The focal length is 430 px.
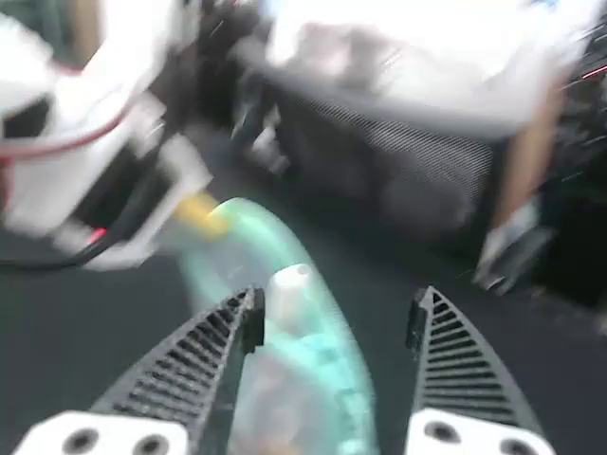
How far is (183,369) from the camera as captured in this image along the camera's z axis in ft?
0.302

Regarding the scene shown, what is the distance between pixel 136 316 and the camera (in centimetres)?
42.3

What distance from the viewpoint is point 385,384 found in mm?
378

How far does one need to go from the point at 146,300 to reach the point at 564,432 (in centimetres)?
39.4

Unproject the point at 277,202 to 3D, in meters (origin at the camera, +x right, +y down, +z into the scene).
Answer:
(-0.029, -0.028, 0.610)

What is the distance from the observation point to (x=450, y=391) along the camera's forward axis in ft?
0.278

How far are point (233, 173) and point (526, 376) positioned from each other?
46.7cm

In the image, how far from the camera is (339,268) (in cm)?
50.1

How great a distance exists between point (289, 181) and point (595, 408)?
455mm

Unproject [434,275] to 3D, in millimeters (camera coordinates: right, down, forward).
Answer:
(159, 62, 501)

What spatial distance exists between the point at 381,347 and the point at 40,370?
30.2cm

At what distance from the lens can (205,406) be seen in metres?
0.084

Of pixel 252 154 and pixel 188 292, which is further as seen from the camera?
pixel 252 154

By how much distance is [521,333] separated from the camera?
437 millimetres

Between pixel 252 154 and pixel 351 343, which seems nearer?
pixel 351 343

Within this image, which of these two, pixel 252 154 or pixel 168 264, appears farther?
pixel 252 154

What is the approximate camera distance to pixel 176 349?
0.097 m
